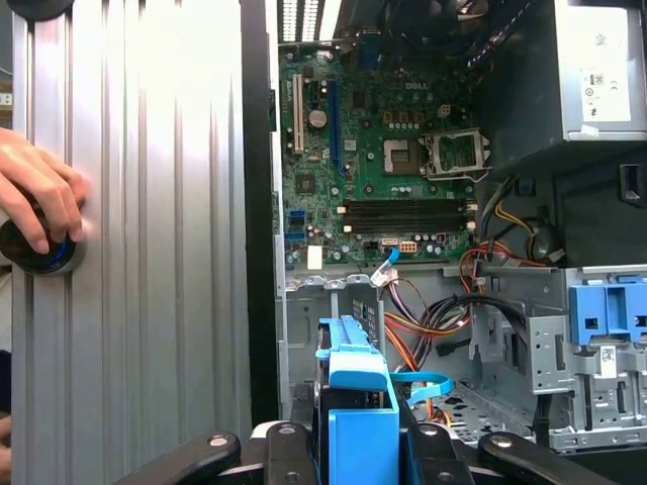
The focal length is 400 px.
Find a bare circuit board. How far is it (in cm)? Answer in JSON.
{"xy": [385, 154], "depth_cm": 45.7}
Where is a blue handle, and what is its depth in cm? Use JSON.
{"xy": [439, 389], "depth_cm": 28.1}
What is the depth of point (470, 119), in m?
0.466
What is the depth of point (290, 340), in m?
0.453
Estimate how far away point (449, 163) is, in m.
0.458
